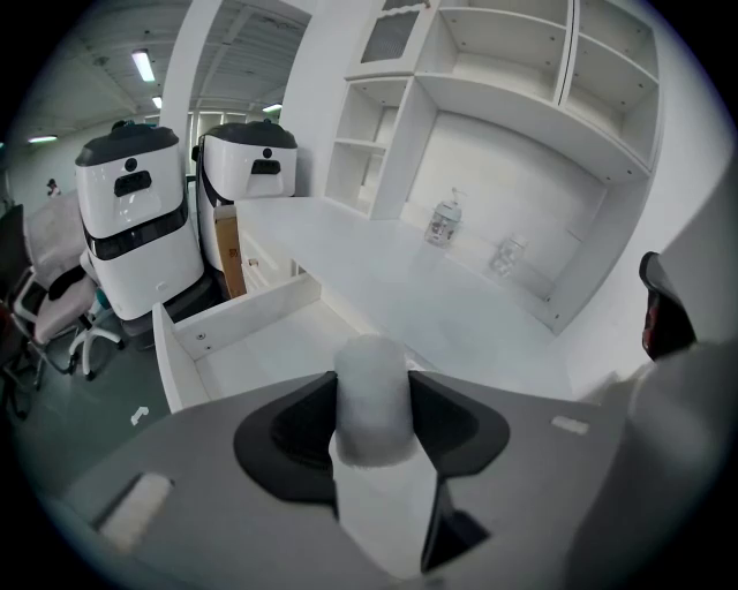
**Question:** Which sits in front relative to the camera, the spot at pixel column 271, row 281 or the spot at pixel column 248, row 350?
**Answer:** the spot at pixel column 248, row 350

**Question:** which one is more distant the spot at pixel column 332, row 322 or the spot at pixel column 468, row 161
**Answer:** the spot at pixel column 468, row 161

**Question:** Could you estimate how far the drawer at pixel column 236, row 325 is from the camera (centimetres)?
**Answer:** 24.5 cm

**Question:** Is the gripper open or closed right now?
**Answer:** The gripper is partly open, with its jaws on either side of a whitish object.

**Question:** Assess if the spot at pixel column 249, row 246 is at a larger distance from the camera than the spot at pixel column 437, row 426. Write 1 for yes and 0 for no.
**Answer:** 1

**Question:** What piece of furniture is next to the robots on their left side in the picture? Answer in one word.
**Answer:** Chair

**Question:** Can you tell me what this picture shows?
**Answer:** A fisheye view from a gripper shows a white desk with shelves and an open drawer, with two black-and-white robots and some chairs in the room beyond.

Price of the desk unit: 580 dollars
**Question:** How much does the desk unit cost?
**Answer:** The desk unit costs 580 dollars.

